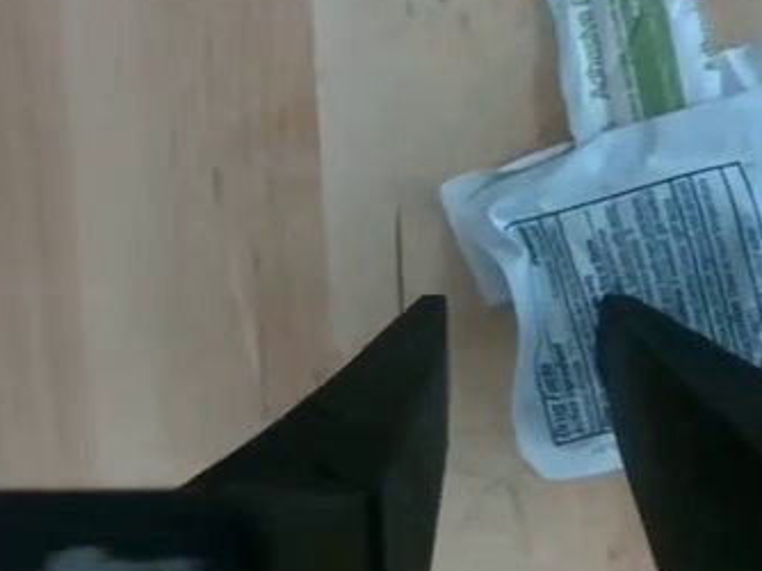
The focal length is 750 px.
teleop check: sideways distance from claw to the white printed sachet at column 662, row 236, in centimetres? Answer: right 1.4 centimetres
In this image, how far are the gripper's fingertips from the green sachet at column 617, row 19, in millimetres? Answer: 46 millimetres
